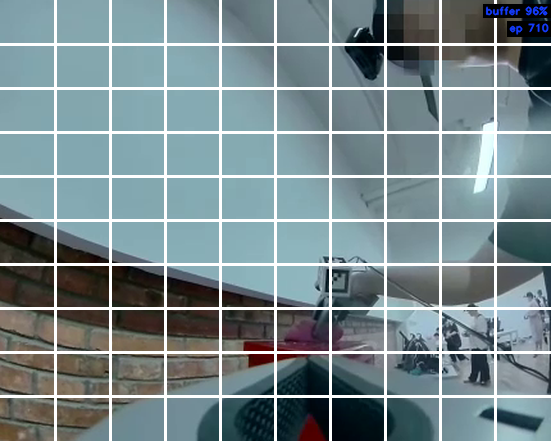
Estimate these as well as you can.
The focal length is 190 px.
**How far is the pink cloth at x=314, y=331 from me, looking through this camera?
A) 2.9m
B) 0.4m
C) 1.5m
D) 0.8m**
B)

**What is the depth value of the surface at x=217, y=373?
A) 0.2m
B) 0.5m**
B)

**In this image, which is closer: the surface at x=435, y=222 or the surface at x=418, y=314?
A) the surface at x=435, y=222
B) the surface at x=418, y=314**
B)

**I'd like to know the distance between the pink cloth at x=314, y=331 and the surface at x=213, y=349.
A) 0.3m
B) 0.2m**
A)

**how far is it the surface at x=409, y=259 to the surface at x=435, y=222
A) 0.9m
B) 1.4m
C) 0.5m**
A)

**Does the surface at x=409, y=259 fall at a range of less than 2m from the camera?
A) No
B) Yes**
A)

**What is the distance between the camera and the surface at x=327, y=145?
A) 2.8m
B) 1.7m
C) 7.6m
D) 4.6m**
B)

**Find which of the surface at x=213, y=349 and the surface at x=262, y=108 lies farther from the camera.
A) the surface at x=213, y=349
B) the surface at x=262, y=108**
B)

